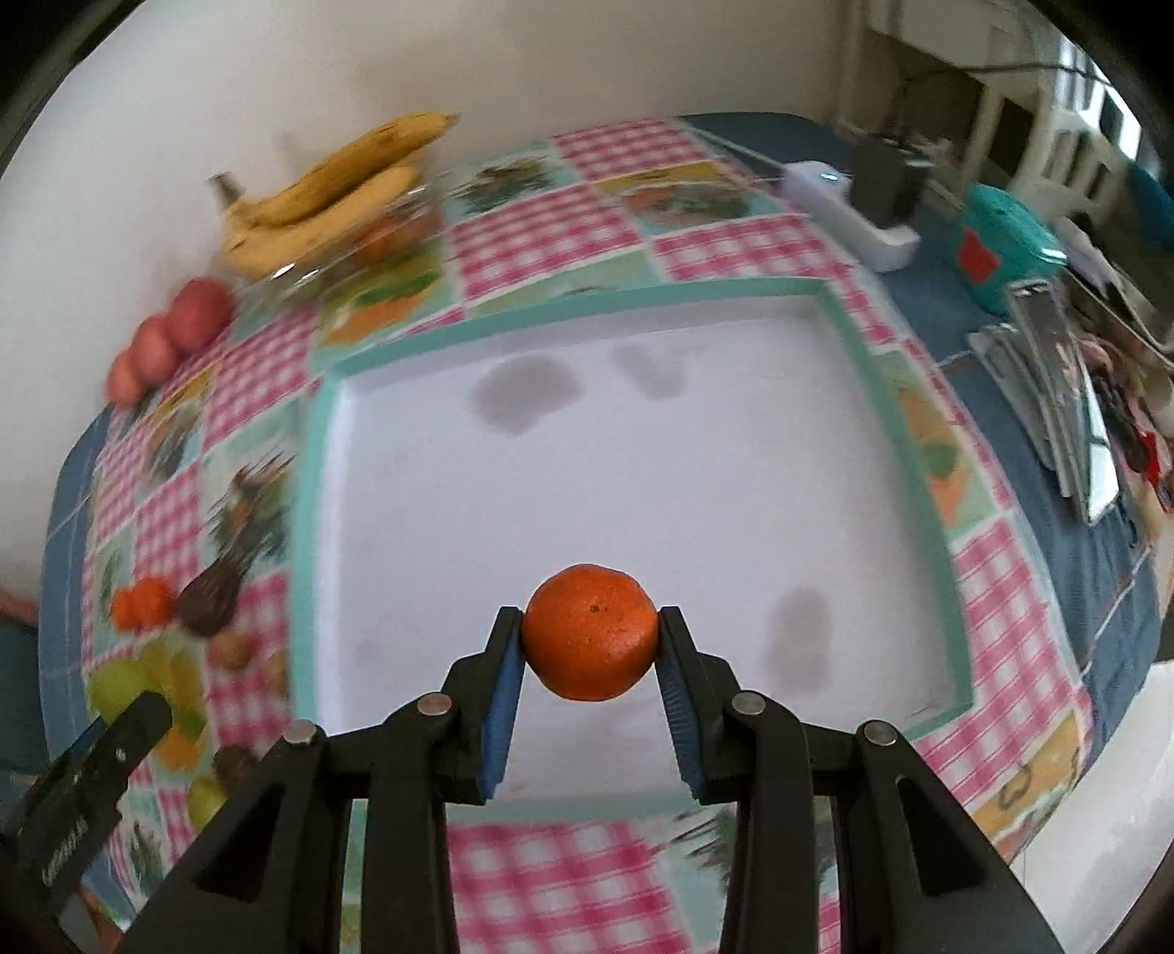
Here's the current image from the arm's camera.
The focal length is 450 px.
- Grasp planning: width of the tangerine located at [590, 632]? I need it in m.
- 0.034 metres
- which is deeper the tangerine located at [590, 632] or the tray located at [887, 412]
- the tray
